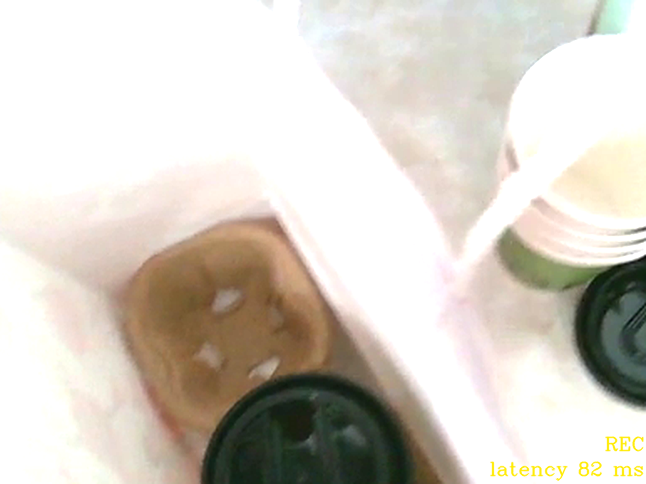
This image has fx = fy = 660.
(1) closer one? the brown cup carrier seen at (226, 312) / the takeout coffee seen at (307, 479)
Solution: the takeout coffee
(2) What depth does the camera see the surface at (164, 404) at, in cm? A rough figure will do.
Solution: 35 centimetres
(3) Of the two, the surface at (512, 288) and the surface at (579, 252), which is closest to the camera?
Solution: the surface at (579, 252)
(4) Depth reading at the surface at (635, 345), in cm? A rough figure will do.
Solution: 36 centimetres
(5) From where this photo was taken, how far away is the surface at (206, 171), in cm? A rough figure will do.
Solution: 32 centimetres
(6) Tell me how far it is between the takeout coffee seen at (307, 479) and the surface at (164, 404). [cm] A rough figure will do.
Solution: 12 centimetres
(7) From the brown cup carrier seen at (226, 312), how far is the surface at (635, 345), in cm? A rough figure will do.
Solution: 24 centimetres
